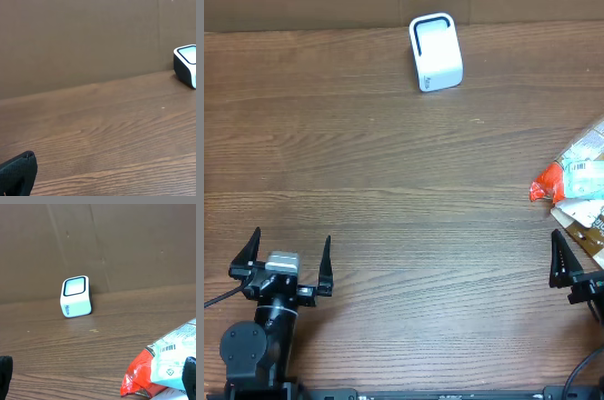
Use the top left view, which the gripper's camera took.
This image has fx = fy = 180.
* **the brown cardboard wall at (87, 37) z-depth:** 58.5 cm
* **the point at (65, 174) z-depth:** 31.4 cm
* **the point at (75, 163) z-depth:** 33.0 cm
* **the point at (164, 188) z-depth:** 24.4 cm
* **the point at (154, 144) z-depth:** 32.0 cm
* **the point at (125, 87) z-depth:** 55.3 cm
